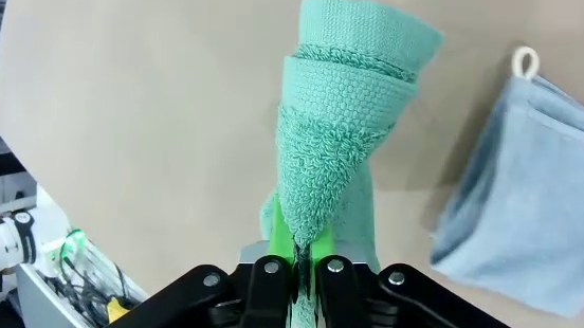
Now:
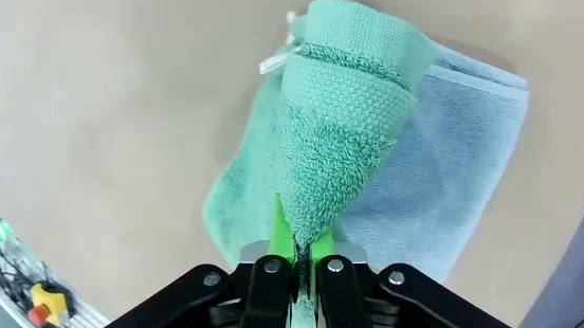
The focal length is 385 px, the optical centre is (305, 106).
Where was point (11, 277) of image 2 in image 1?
[80, 289]
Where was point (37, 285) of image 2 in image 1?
[113, 300]
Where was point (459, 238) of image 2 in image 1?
out of view
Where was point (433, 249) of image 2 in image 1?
[576, 291]
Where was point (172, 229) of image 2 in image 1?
hidden
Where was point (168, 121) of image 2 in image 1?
hidden
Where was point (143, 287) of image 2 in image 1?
hidden
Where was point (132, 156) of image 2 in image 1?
hidden
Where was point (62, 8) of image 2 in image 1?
[196, 36]
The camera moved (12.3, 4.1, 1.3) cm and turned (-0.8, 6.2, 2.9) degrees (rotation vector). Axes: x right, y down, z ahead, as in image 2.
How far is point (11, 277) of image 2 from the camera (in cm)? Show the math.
Same point in image 1: (80, 289)
Lens distortion: too large to triangulate
Estimated depth ≈ 68.1 cm
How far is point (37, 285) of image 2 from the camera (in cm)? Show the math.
Same point in image 1: (113, 300)
Lens distortion: too large to triangulate
Estimated depth ≈ 62.0 cm
